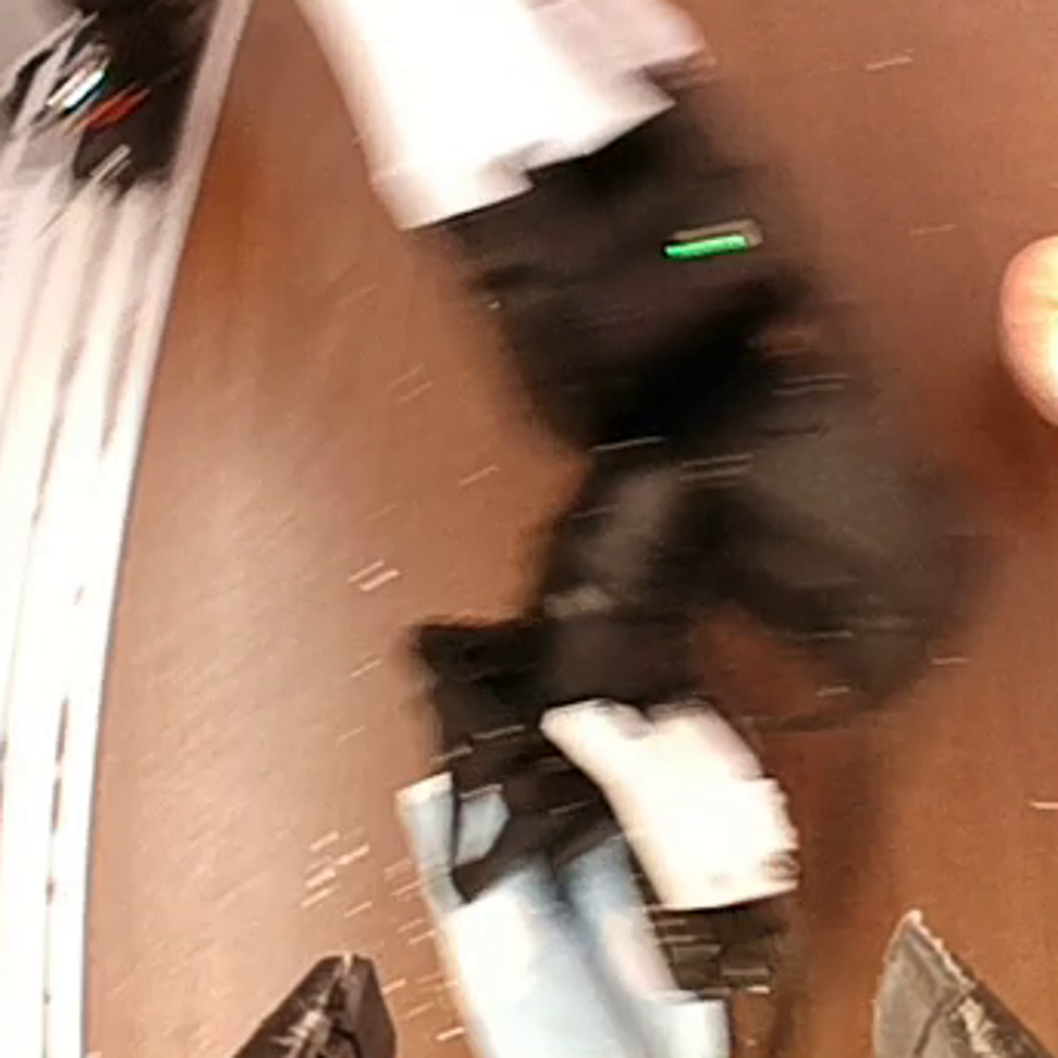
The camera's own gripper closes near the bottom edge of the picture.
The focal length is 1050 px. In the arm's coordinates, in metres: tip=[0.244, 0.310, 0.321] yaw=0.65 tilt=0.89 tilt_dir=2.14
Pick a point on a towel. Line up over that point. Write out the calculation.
Towel: at (545, 945)
Where the gripper would land: (558, 967)
Offset right in the picture: about -0.005 m
Offset up in the picture: about 0.007 m
Picture right, in the arm's axes = (cos(yaw), sin(yaw)) = (cos(0.65), sin(0.65)) = (0.796, 0.605)
Picture up, in the arm's axes = (-sin(yaw), cos(yaw)) = (-0.605, 0.796)
Move = offset right * picture right + offset up * picture up = -0.005 * (0.796, 0.605) + 0.007 * (-0.605, 0.796) = (-0.008, 0.003) m
Goal = tip + move = (0.244, 0.310) + (-0.008, 0.003) = (0.236, 0.313) m
Length of the move = sqrt((-0.008)^2 + 0.003^2) = 0.009 m
Lined up before the move (within 0.02 m)? 0.009 < 0.02, so yes
